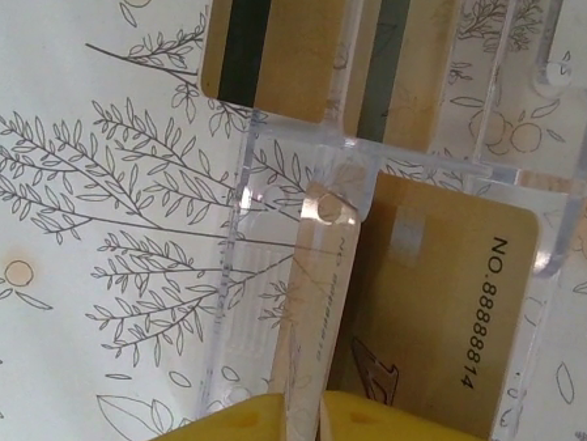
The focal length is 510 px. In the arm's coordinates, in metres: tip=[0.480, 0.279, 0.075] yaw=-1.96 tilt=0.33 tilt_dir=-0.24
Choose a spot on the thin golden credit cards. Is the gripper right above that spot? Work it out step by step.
Thin golden credit cards: pixel (293, 13)
Going straight down, the gripper lands at: (310, 321)
Error right in the picture ≈ -0.002 m
Error up in the picture ≈ 0.077 m
Picture right, in the arm's axes = (cos(yaw), sin(yaw)) = (cos(-1.96), sin(-1.96)) = (-0.379, -0.925)
Picture up, in the arm's axes = (-sin(yaw), cos(yaw)) = (0.925, -0.379)
Move = error right × picture right + error up × picture up = -0.002 × (-0.379, -0.925) + 0.077 × (0.925, -0.379) = (0.072, -0.027) m
Goal = tip + move = (0.480, 0.279) + (0.072, -0.027) = (0.552, 0.252) m
Distance to move = √(0.072² + (-0.027)²) = 0.077 m
Lined up (within 0.02 m)? 0.077 ≥ 0.02, so no
